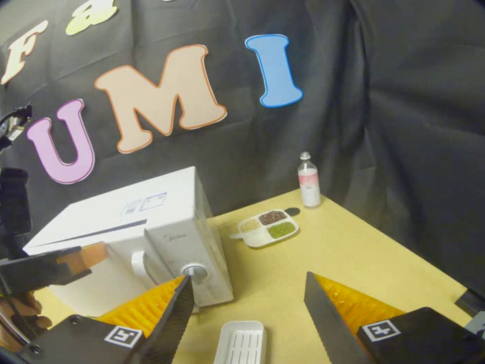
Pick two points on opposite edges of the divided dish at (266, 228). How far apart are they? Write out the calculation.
True size ~ 16.9 cm
Opposite edges: (239, 238), (293, 219)
Size in the image = sqrt((293 - 239)**2 + (238 - 219)**2) = 57 px
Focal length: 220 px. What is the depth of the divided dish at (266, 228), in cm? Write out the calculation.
Distance = focal length * true size / size in the image = 220 * 16.9 / 57 = 65.2 cm
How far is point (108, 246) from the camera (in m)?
0.282
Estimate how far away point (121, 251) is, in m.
0.288
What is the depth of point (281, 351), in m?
0.259
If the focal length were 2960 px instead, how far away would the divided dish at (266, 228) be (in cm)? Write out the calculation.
Distance = focal length * true size / size in the image = 2960 * 16.9 / 57 = 877.6 cm
